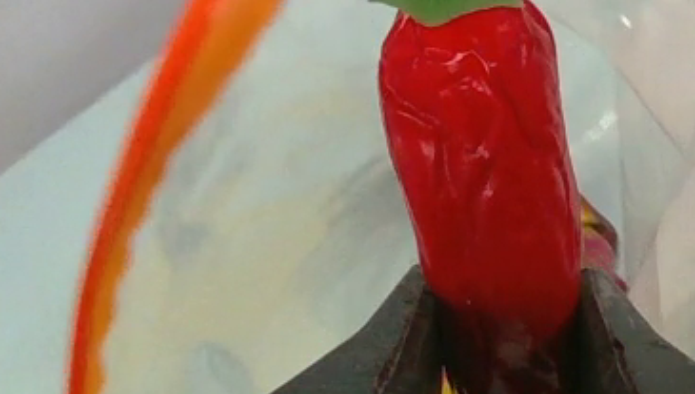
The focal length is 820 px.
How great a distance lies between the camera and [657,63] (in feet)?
1.464

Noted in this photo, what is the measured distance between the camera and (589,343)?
10.9 centimetres

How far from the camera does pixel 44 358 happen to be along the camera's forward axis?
0.452 metres

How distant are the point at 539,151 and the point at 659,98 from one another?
35.4cm

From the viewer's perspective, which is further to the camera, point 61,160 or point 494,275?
point 61,160

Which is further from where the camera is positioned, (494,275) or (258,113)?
(258,113)

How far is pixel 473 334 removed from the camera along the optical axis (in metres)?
0.120

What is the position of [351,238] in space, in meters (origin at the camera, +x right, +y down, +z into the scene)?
(0.004, 0.022, 0.440)

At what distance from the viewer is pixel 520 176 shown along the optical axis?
109 millimetres

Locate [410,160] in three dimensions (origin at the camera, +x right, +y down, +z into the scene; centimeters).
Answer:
(0.9, -0.5, 11.4)

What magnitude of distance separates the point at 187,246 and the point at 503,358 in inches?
14.11

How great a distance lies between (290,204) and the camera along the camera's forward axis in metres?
0.468

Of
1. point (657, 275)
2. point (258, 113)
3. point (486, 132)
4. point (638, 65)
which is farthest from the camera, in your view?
point (258, 113)

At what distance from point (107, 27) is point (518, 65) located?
21.87 inches

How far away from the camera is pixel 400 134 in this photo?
0.114 metres

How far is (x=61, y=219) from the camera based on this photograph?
0.518 meters

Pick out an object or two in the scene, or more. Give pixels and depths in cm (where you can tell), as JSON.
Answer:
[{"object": "red chili", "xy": [482, 162], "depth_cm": 10.9}, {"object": "orange-red zipper", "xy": [187, 56]}]

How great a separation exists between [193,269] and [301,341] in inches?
3.05
